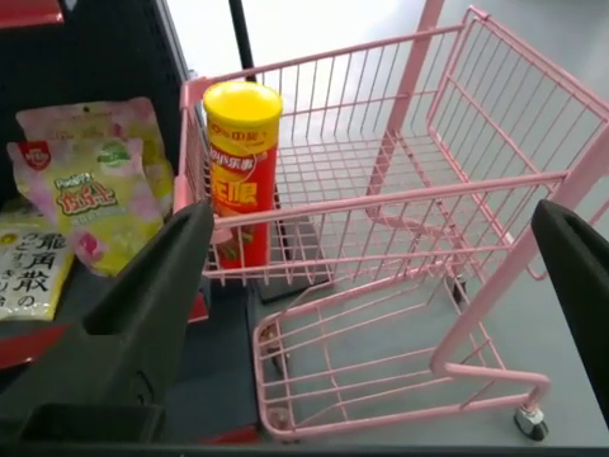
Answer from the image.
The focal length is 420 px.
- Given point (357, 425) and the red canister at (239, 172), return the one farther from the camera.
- point (357, 425)
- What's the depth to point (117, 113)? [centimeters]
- 61.0 cm
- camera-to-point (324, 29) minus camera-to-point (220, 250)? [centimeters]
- 206.7 cm
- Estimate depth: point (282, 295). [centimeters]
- 119.9 cm
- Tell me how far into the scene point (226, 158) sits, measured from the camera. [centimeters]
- 37.8 cm
